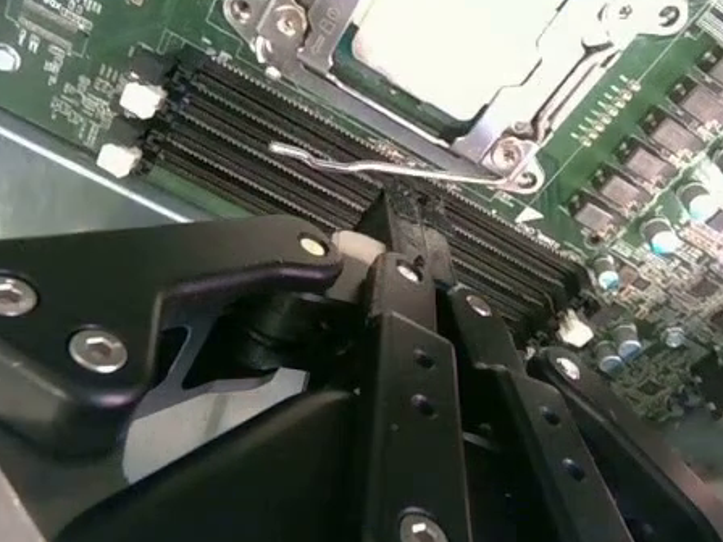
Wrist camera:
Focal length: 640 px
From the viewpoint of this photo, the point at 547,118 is 173mm away.
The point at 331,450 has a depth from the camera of 78mm.
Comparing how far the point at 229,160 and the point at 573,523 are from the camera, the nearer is the point at 573,523.
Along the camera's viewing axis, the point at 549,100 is 170mm out.
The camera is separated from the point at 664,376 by 236mm.
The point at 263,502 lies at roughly 67mm from the camera.
